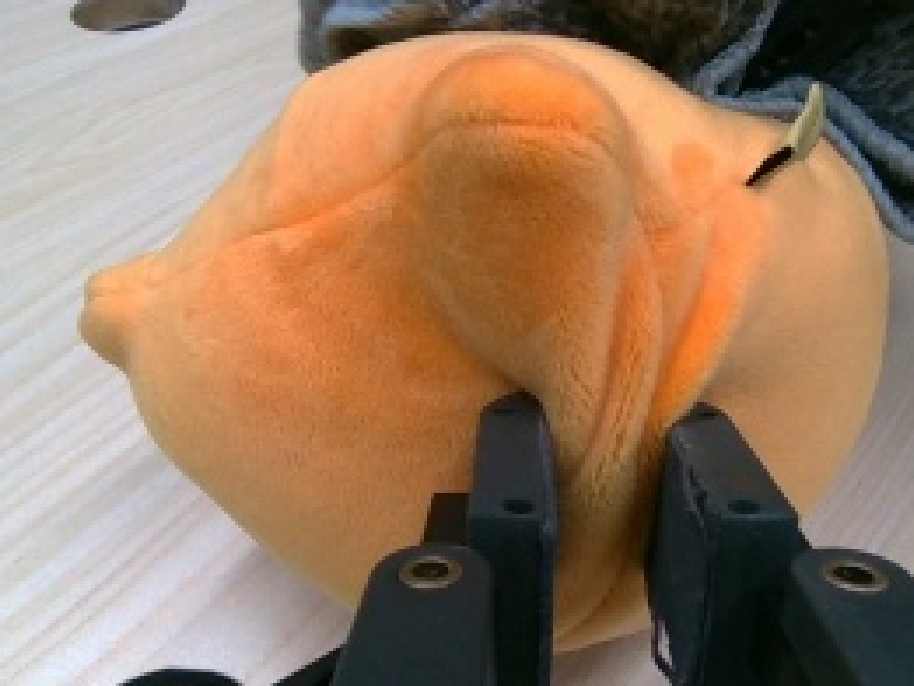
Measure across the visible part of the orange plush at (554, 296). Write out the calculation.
True size ~ 10.0 cm
Opposite edges: (277, 556), (748, 116)
Apparent size = sqrt((748 - 277)**2 + (556 - 116)**2) = 645 px
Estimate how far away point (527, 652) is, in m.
0.079
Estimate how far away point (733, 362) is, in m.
0.105
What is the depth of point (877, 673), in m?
0.059
